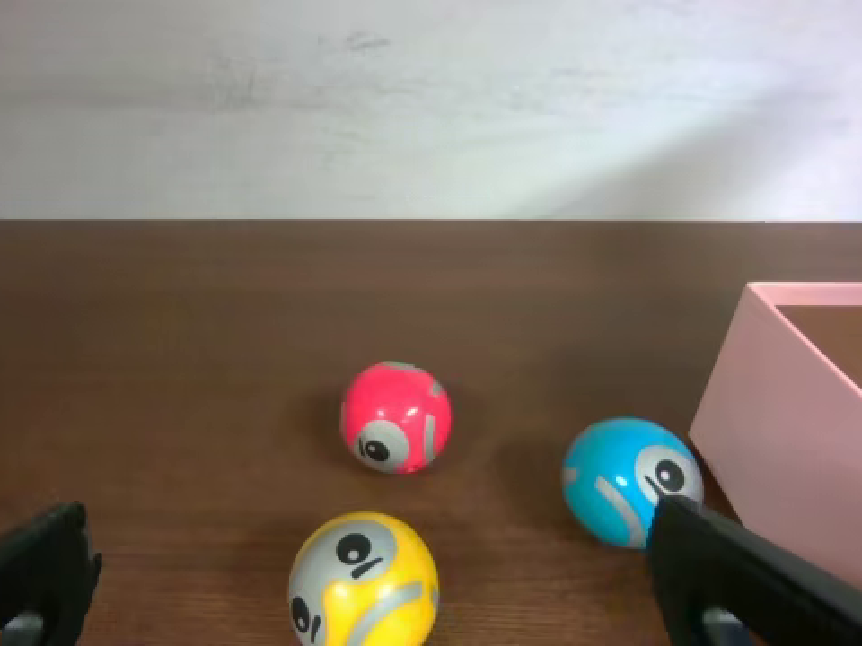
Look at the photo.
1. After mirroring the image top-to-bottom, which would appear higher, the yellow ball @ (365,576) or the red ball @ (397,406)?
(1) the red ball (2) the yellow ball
(2) the yellow ball
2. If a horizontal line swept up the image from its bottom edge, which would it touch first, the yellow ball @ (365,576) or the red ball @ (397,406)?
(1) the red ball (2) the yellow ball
(2) the yellow ball
